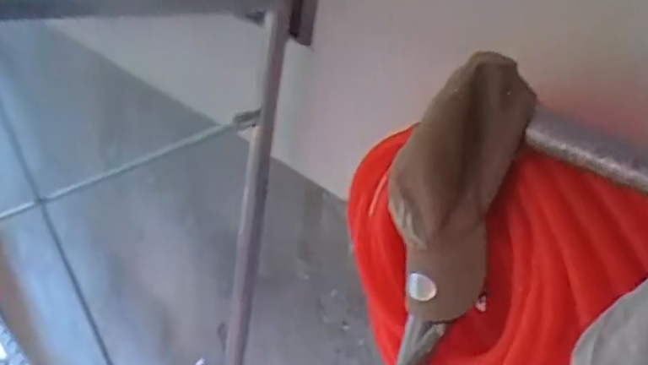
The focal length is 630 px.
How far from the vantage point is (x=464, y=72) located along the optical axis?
0.669m

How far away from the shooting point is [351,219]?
0.968 metres

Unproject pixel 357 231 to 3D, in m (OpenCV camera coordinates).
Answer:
(0.052, 0.075, 0.974)

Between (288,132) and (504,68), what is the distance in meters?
0.506

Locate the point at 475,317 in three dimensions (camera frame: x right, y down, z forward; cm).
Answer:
(17.6, 15.7, 73.1)

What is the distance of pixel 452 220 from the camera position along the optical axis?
27.93 inches

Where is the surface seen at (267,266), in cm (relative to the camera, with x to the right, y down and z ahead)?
(-16.2, 23.9, 179.1)

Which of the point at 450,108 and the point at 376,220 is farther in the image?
the point at 376,220

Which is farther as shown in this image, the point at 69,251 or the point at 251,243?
the point at 69,251

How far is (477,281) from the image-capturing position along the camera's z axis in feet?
2.281

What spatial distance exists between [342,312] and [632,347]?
1501 millimetres

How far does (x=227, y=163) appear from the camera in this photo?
1341 mm

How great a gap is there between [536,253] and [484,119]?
187mm

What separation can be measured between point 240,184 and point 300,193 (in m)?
0.147

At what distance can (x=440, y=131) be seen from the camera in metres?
0.732

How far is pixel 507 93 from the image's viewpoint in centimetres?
72.8

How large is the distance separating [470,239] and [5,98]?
2.225 m

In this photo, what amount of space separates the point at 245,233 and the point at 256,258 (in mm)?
129

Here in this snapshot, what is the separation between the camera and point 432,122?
0.712m

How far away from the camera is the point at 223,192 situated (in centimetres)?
149.5

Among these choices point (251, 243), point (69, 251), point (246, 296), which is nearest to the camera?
point (251, 243)

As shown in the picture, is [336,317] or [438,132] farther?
[336,317]

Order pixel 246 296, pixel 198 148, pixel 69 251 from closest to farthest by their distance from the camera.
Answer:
pixel 198 148 → pixel 246 296 → pixel 69 251
